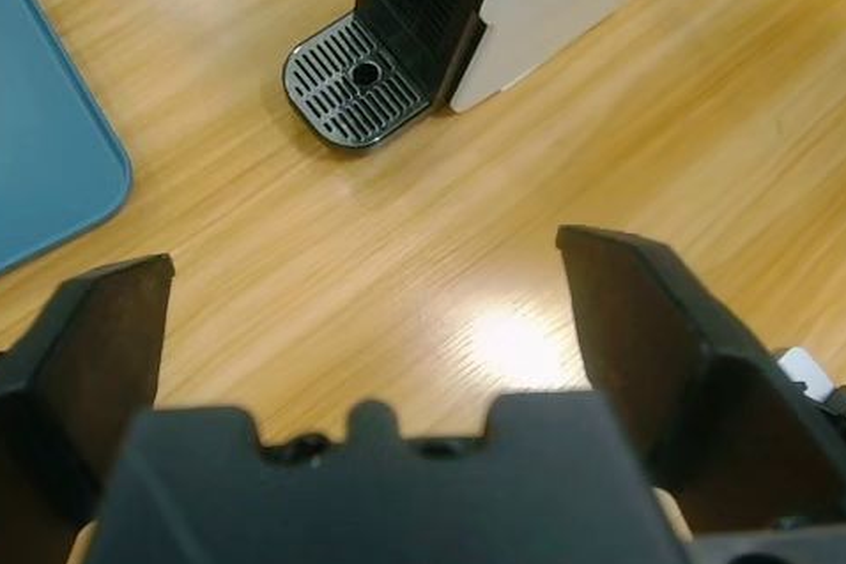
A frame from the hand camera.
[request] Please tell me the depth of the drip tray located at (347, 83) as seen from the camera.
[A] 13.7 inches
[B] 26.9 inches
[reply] A
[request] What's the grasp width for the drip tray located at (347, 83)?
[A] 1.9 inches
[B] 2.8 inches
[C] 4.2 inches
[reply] B
